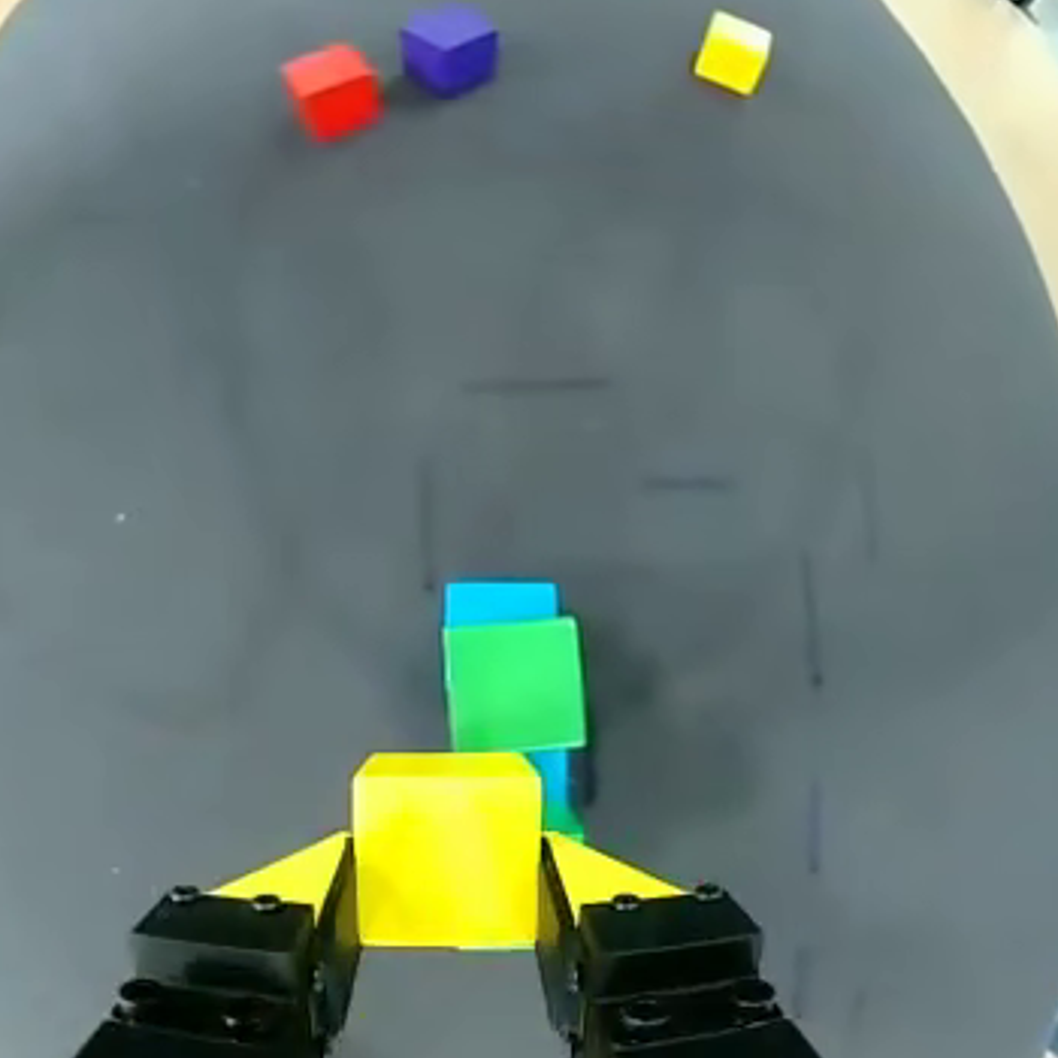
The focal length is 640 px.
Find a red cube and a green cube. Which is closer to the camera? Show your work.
Red cube: at (334, 86), depth ~ 18.4 cm
Green cube: at (515, 675), depth ~ 14.1 cm
Comparison: 14.1 < 18.4
Answer: green cube
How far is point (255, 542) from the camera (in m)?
0.202
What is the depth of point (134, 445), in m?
0.204
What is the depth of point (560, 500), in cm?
20.2
